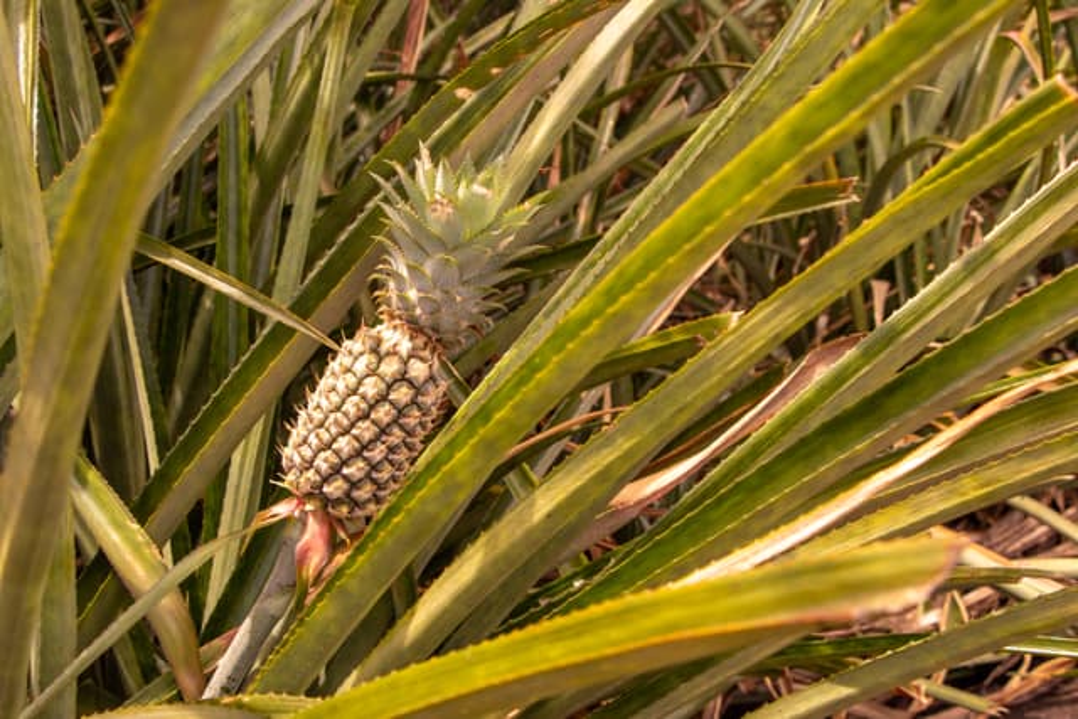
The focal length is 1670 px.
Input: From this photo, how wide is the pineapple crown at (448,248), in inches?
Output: Approximately 3.9 in.
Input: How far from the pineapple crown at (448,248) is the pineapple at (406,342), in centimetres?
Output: The distance is about 7.0 cm.
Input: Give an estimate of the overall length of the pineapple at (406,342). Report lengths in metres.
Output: 0.268 m end to end.
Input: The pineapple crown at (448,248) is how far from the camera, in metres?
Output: Roughly 1.128 m.
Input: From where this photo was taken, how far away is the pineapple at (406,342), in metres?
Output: Roughly 1.129 m from the viewpoint.
